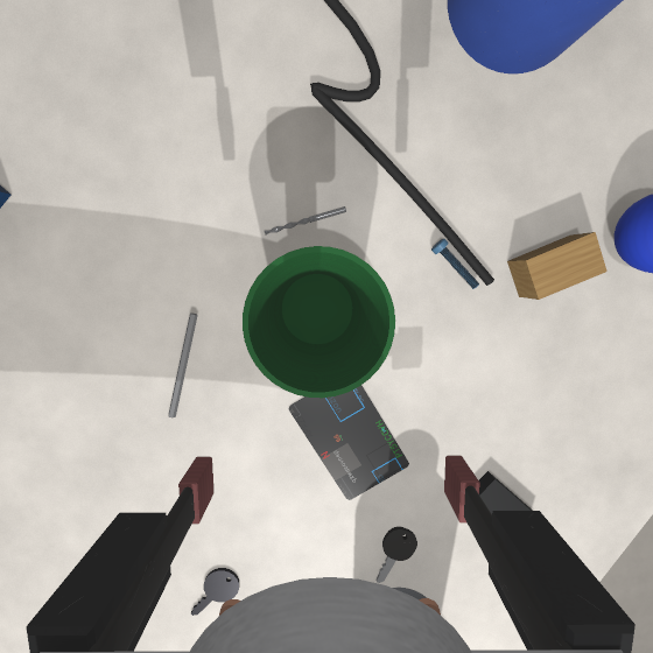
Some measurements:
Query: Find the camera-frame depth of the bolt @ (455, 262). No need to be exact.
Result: I'd say 0.27 meters.
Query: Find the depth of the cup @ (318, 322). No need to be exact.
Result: I'd say 0.28 meters.
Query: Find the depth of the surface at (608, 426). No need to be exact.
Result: I'd say 0.30 meters.
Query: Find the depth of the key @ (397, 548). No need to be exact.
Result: I'd say 0.30 meters.
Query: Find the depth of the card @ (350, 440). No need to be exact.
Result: I'd say 0.29 meters.
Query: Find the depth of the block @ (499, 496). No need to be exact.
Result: I'd say 0.29 meters.
